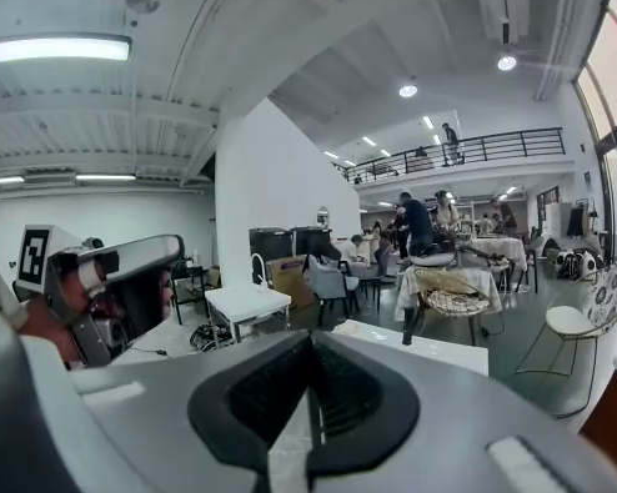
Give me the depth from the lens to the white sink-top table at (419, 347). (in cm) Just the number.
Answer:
69.6
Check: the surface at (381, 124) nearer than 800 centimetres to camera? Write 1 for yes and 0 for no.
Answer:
1
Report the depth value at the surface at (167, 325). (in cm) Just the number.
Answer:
238.5
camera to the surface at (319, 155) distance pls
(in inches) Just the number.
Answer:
157.4
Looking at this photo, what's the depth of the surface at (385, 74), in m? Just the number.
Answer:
4.211
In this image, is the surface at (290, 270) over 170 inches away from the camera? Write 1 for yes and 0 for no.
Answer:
0
